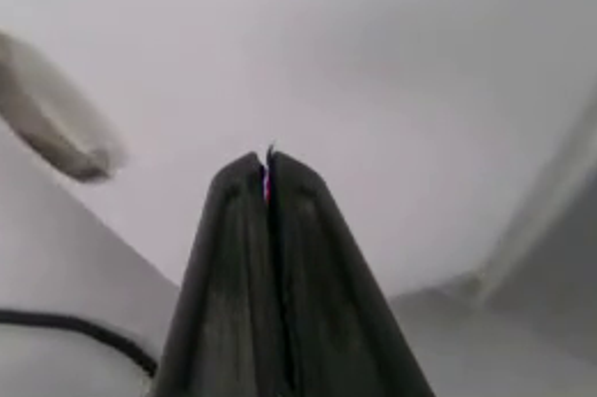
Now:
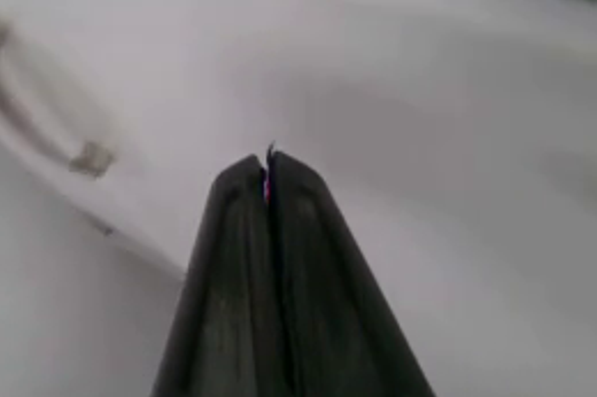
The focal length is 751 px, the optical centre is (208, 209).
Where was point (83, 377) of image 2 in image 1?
[88, 265]
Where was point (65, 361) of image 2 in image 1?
[70, 252]
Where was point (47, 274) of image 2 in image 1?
[48, 173]
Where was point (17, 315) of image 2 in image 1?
[21, 213]
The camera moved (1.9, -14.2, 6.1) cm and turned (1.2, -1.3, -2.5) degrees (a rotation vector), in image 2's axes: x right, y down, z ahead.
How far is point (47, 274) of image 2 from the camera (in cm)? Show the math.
Same point in image 1: (48, 173)
Lens distortion: small
Corrected for the turn = (48, 173) rotated by (-1.2, 1.3, 2.5) degrees = (67, 182)
Shift in y = 182 - 274 = -92 px
Pixels from centre = 182 - 209 = -27 px
Depth = (focal length * move down - pixels from centre * move ahead) / shift = (751 * (-14.2) - (-27) * 6.1) / (-92) = (-10664.2 - (-164.7)) / (-92) = -10499.5 / (-92) = 114.1 cm
